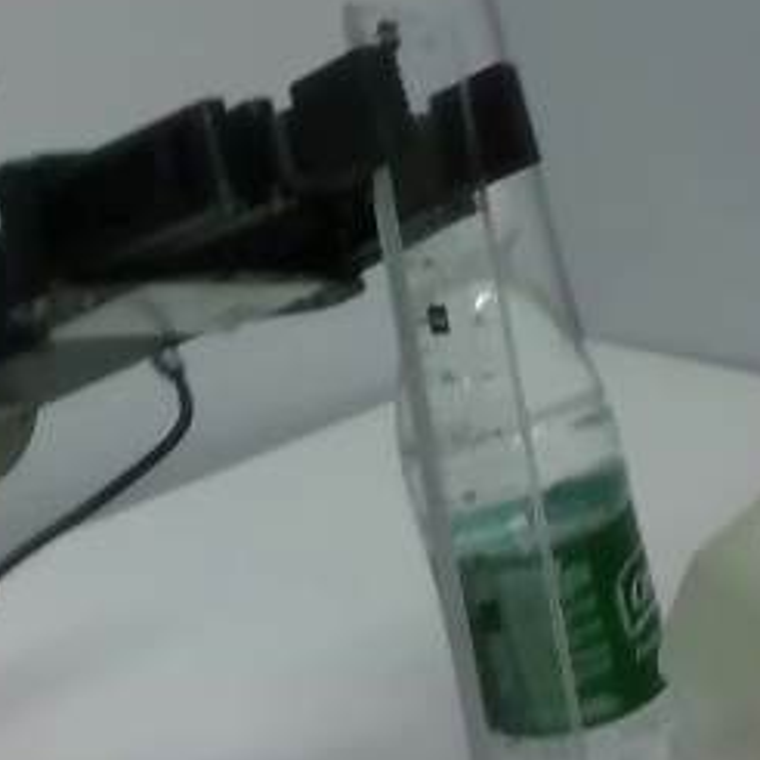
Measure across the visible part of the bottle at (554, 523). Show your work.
Real span ≈ 4.9 cm
Edges: (456, 543), (631, 508)
Span in pixels = √((631 − 456)² + (543 − 508)²) = 178 px
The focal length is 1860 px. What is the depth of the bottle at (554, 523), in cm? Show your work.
Distance = focal length × real span / span in pixels = 1860 × 4.9 / 178 = 51.2 cm
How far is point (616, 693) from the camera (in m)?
0.503
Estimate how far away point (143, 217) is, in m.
0.351
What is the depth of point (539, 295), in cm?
50.6
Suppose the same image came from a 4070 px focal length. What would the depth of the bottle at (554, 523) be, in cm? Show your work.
Distance = focal length × real span / span in pixels = 4070 × 4.9 / 178 = 112.0 cm
